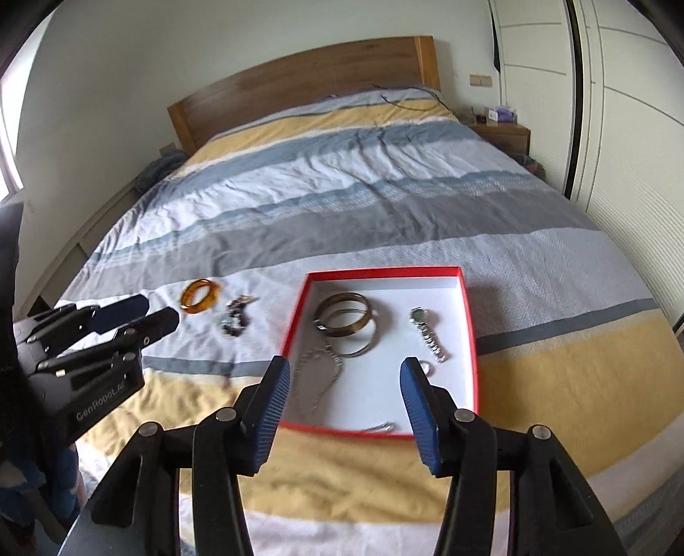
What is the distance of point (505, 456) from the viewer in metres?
0.059

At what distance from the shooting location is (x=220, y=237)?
57.8 centimetres

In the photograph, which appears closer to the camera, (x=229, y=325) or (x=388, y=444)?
(x=388, y=444)

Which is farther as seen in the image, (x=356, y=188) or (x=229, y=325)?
(x=356, y=188)

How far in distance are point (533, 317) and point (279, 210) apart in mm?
548

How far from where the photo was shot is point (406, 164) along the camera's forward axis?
27.02 inches

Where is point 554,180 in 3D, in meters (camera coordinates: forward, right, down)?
(1.094, 1.166, -0.562)

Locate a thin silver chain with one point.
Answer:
[319,381]

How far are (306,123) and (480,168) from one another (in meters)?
0.978

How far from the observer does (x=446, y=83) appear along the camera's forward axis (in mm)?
1382

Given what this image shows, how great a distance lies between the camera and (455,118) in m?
1.089

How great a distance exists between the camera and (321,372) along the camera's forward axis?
0.986 ft

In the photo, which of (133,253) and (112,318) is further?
(133,253)

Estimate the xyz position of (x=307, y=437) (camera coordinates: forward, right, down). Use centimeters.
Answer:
(24.1, -3.5, 16.1)

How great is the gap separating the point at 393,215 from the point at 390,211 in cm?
1.5

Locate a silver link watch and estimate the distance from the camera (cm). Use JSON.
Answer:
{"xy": [427, 334], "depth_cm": 30.2}

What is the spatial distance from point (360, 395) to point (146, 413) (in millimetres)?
310

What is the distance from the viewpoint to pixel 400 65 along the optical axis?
4.204 ft

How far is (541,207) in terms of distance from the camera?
424mm
